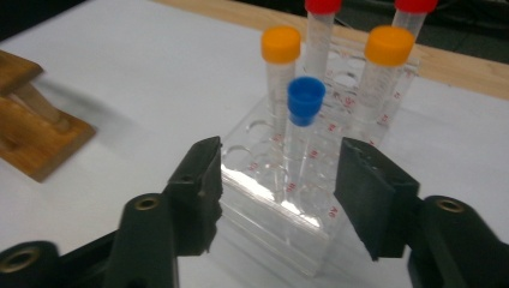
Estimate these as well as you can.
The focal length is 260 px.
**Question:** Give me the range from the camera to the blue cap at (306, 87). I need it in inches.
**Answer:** 4.5 inches

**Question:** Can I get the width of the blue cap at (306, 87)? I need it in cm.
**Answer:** 1.4 centimetres

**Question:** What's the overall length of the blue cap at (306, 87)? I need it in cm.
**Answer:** 2.2 centimetres

